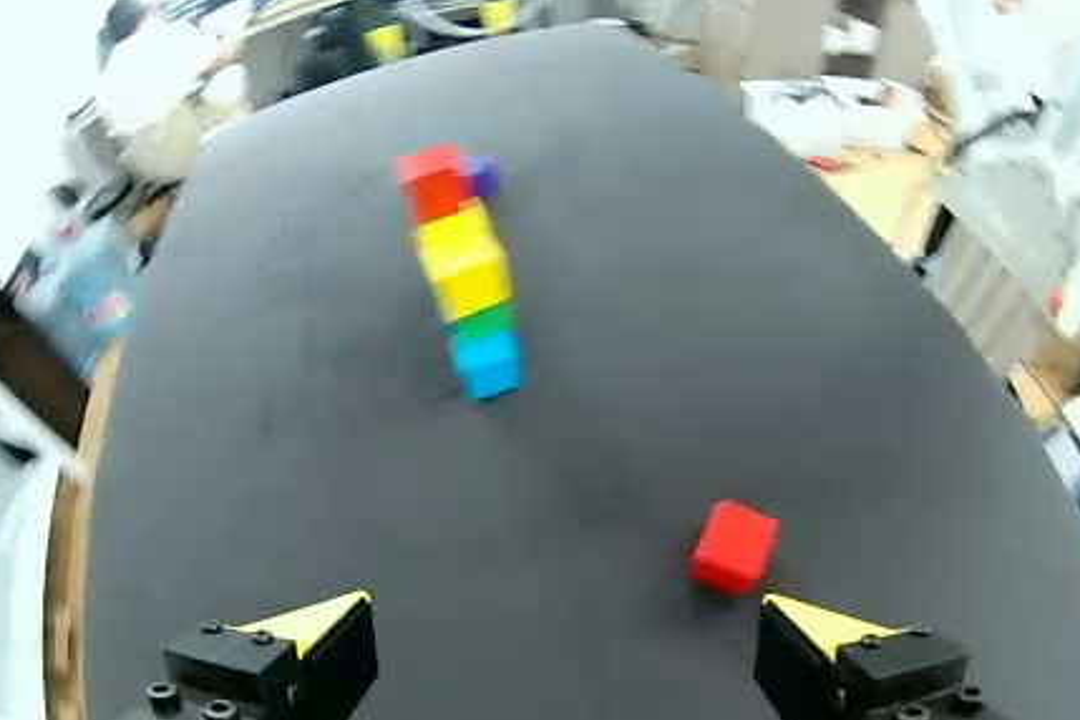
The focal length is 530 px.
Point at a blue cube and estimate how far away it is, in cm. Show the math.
Pixel: (484, 358)
Edge pixels: (455, 369), (520, 361)
Apparent size = √((520 - 455)² + (369 - 361)²) = 65 px
Physical size ≈ 3.7 cm
Distance from the camera = focal length · physical size / apparent size = 530 · 3.7 / 65 = 30.2 cm
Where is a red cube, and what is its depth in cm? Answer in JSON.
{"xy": [736, 537], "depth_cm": 22.8}
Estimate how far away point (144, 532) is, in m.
0.274
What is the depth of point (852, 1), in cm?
165.5
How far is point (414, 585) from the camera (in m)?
0.254
